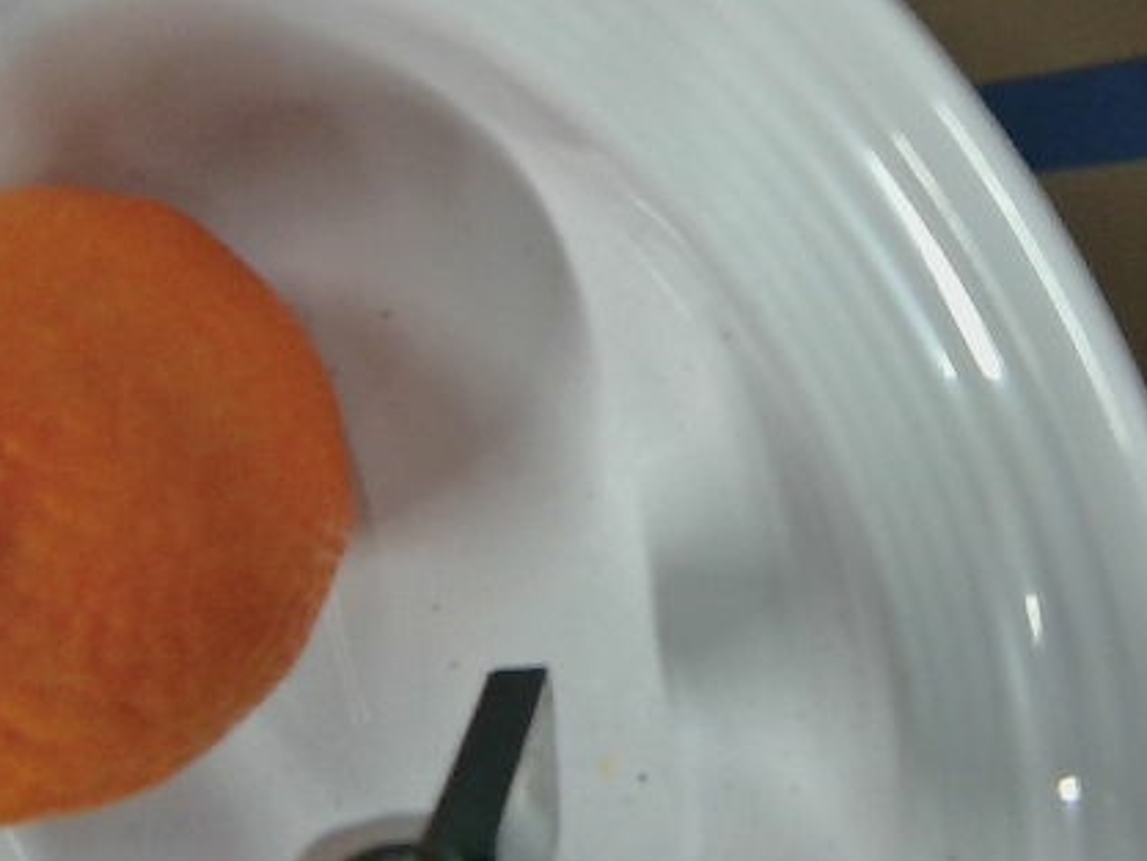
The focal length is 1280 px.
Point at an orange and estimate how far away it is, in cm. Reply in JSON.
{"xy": [97, 460], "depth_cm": 12.8}
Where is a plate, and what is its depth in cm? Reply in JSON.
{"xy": [757, 427], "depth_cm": 13.8}
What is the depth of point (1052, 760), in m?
0.112
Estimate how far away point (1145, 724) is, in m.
0.106
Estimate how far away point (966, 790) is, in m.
0.117
